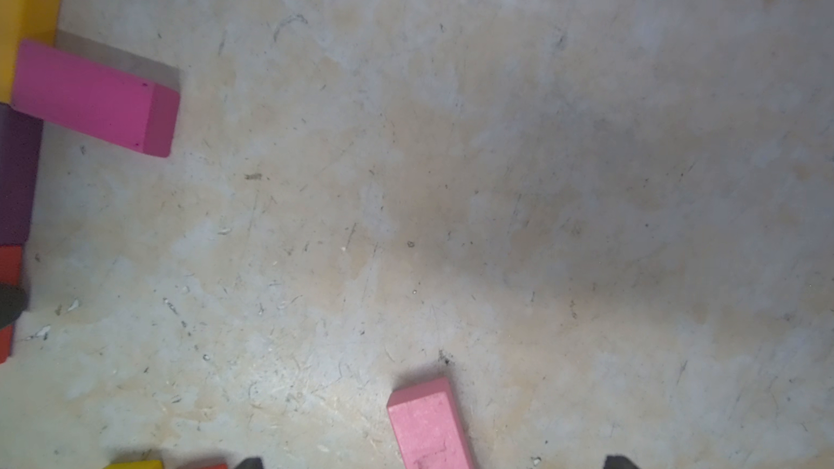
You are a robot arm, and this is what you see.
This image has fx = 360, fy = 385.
Operator: How wide does the pink block at pixel (x=67, y=90) measure in centimeters? Answer in JSON.
Robot: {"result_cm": 2.7}
Operator: how far away is the pink block at pixel (x=67, y=90) from the camera in this shot
In centimeters, please. Answer in JSON.
Robot: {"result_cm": 14.9}
